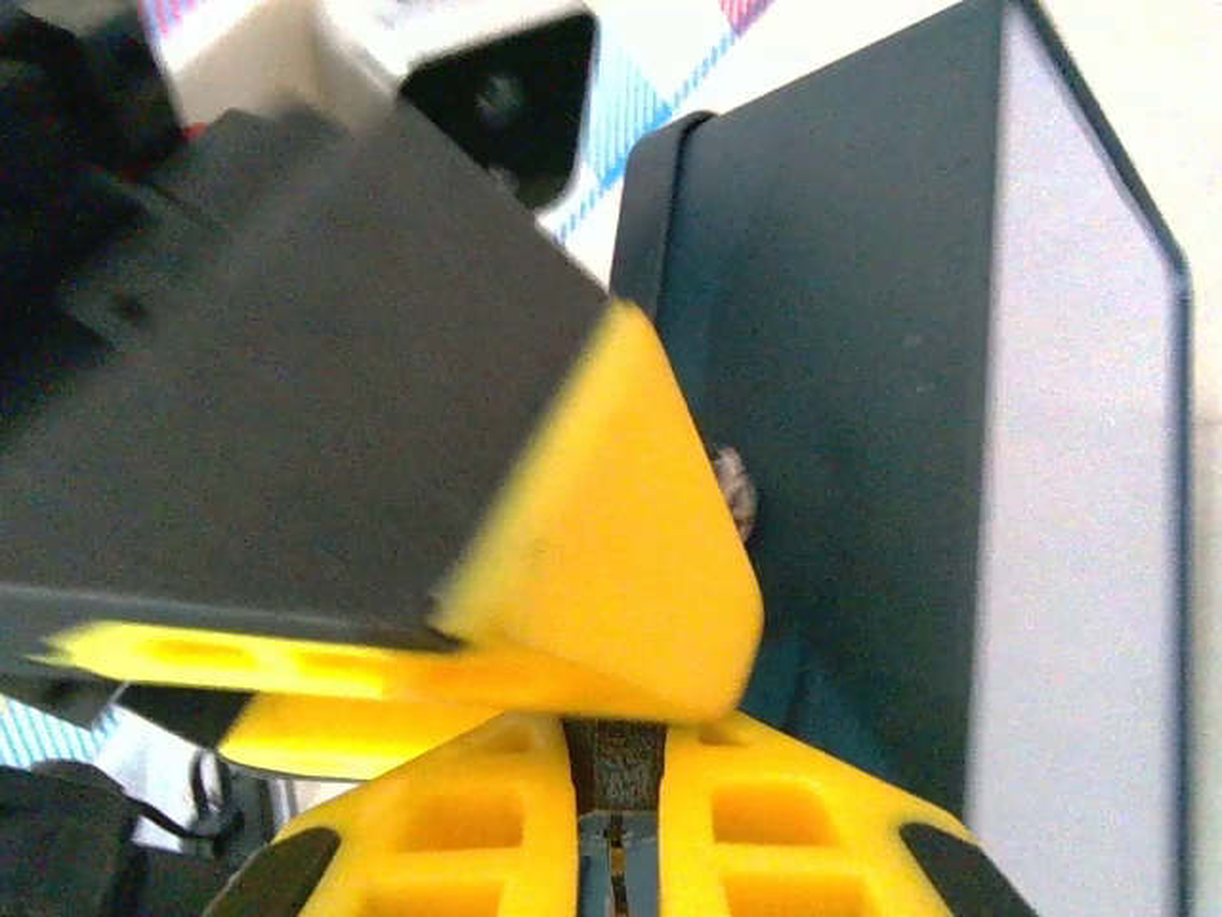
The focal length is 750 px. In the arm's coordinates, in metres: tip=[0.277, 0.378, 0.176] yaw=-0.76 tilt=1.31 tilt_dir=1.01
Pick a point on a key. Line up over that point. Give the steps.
Key: pixel (615, 757)
Where the gripper would land: (614, 744)
Offset right in the image: about 0.007 m
Offset up in the image: about -0.006 m
Image right, in the arm's axes = (cos(yaw), sin(yaw)) = (cos(-0.76), sin(-0.76)) = (0.725, -0.689)
Image up, in the arm's axes = (-sin(yaw), cos(yaw)) = (0.689, 0.725)
Move = offset right * image right + offset up * image up = 0.007 * (0.725, -0.689) + (-0.006) * (0.689, 0.725) = (0.001, -0.009) m
Goal = tip + move = (0.277, 0.378) + (0.001, -0.009) = (0.278, 0.369) m
Distance to move = sqrt(0.001^2 + (-0.009)^2) = 0.009 m
Lined up already (within 0.02 m)? 0.009 < 0.02, so yes
